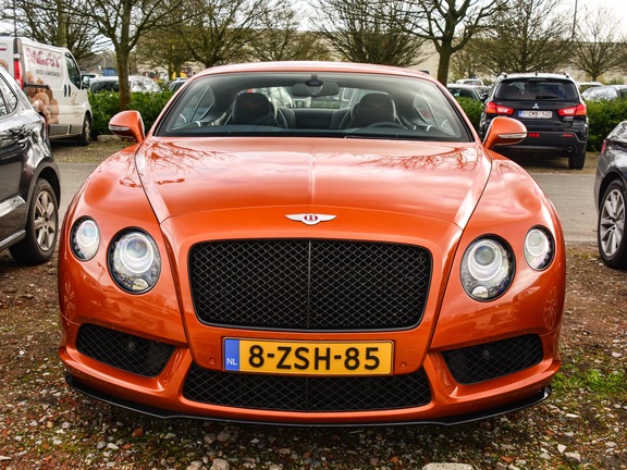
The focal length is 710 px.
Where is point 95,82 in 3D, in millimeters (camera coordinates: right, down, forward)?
(-8705, -6099, 28403)

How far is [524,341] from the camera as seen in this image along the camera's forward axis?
2.67 meters

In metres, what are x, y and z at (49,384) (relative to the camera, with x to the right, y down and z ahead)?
(-1.25, 0.71, 3.36)

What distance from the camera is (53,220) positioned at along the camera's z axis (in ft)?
19.0

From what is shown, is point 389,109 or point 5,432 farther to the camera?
point 389,109

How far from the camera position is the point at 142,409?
258cm

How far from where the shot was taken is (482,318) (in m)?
2.54

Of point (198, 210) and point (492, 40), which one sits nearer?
point (198, 210)

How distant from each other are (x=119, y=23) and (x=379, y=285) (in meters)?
17.6

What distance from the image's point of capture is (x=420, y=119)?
411 cm

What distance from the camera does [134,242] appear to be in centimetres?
265

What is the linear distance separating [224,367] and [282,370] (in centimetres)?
20

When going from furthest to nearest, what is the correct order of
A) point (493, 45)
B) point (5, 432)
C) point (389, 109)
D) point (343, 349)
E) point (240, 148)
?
point (493, 45), point (389, 109), point (240, 148), point (5, 432), point (343, 349)

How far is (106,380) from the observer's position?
8.55ft

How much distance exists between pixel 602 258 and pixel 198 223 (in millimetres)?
4436

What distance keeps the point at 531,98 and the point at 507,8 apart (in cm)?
1116

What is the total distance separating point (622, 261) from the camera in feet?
18.5

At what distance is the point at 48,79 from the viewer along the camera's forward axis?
14280 mm

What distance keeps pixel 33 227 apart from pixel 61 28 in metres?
26.0

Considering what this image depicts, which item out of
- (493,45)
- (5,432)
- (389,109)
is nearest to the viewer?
(5,432)

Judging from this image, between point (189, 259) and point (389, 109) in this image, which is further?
point (389, 109)

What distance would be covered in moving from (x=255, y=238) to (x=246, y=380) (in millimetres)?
504

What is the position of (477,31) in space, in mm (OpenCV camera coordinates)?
(5070, -6317, 22133)
